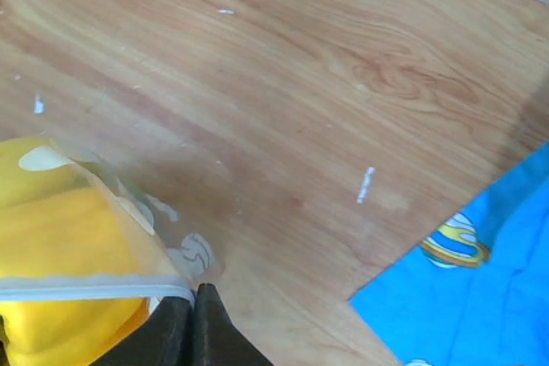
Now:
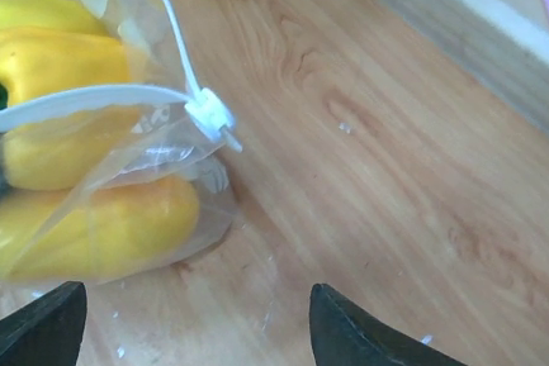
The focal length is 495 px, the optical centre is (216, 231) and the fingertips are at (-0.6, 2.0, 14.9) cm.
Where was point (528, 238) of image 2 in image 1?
[418, 48]
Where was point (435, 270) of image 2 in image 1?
[355, 109]
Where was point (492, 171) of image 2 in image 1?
out of view
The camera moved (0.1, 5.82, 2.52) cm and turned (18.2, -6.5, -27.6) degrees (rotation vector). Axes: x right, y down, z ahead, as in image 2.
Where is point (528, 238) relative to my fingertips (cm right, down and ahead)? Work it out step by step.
Same point in image 1: (418, 48)
Lens distortion: small
Without the rotation = (418, 48) rotated by (-18.2, 6.5, 27.6) degrees = (505, 330)
Parallax in y = 330 - 238 = 92 px
Pixels from centre = 330 - 231 = 99 px
Depth = (focal length * move down - pixels from centre * move ahead) / parallax = (495 * 5.82 - 99 * 2.52) / 92 = (2880.9 - 249.48) / 92 = 2631.42 / 92 = 28.6 cm
Right of the camera ~ 18.2 cm
Down from the camera ~ 0.4 cm
Offset = (right, down, depth) - fingertips = (18.2, 0.4, 28.6) - (-0.6, 2.0, 14.9) = (18.8, -1.6, 13.7) cm
Between the fingers? no
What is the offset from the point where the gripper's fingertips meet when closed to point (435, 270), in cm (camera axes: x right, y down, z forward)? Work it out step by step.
Same point in image 1: (355, 109)
Lens distortion: small
Without the rotation = (355, 109) rotated by (-18.2, 6.5, 27.6) degrees = (420, 356)
Parallax in y = 356 - 270 = 86 px
Pixels from centre = 356 - 231 = 125 px
Depth = (focal length * move down - pixels from centre * move ahead) / parallax = (495 * 5.82 - 125 * 2.52) / 86 = (2880.9 - 315) / 86 = 2565.9 / 86 = 29.8 cm
Right of the camera = (x - centre x) * depth / focal length = (435 - 216) * 29.8 / 495 = 13.2 cm
Down from the camera = (y - centre y) * depth / focal length = (270 - 231) * 29.8 / 495 = 2.3 cm
Offset = (right, down, depth) - fingertips = (13.2, 2.3, 29.8) - (-0.6, 2.0, 14.9) = (13.8, 0.3, 14.9) cm
Between the fingers? no
